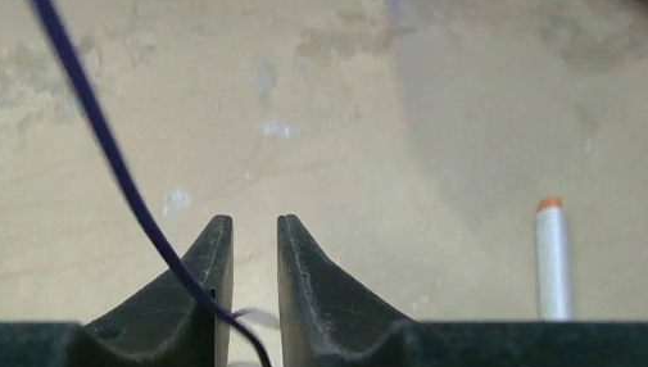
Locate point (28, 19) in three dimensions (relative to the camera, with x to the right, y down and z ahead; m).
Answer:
(-0.224, -0.124, 0.396)

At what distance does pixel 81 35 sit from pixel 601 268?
0.35m

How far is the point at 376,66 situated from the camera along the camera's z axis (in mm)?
337

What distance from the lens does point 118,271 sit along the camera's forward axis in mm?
282

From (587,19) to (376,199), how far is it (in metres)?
0.17

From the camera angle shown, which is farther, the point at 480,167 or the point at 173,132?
the point at 173,132

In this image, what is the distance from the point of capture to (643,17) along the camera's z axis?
1.098 feet

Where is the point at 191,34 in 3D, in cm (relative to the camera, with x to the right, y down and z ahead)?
(-9.0, -10.2, 36.8)

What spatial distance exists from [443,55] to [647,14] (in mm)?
116

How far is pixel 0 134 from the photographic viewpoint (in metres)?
0.34

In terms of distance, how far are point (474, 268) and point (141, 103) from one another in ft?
0.71

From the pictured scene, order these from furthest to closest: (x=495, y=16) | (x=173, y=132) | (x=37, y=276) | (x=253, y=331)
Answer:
(x=495, y=16) > (x=173, y=132) > (x=37, y=276) > (x=253, y=331)

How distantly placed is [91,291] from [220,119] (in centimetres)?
12.1

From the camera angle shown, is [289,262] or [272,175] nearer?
[289,262]

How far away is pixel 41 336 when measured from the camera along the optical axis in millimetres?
32

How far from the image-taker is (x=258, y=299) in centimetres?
26.8

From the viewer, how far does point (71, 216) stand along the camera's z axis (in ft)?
0.99

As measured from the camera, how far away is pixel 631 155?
0.29 meters

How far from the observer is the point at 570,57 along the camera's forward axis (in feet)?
1.07

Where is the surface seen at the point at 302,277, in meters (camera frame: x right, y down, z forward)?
(-0.004, 0.016, 0.098)

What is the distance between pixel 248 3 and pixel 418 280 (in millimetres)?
224

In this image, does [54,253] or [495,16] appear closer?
[54,253]

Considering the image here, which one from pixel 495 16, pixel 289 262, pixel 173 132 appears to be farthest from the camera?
pixel 495 16
